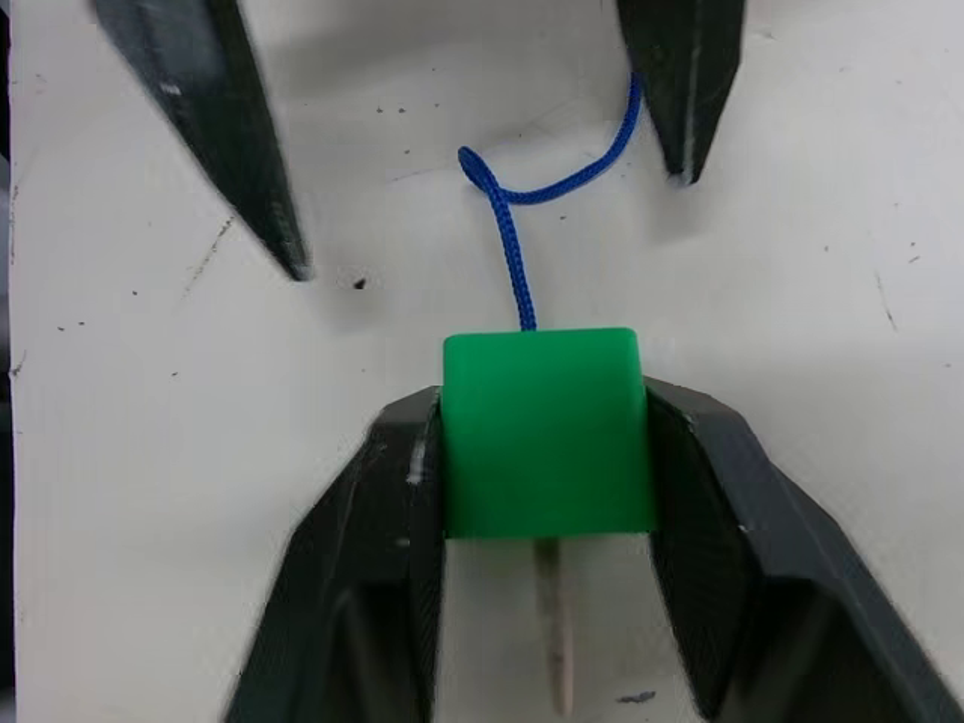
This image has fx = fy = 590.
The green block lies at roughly 8.3 centimeters from the camera.
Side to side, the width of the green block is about 2.8 centimeters.
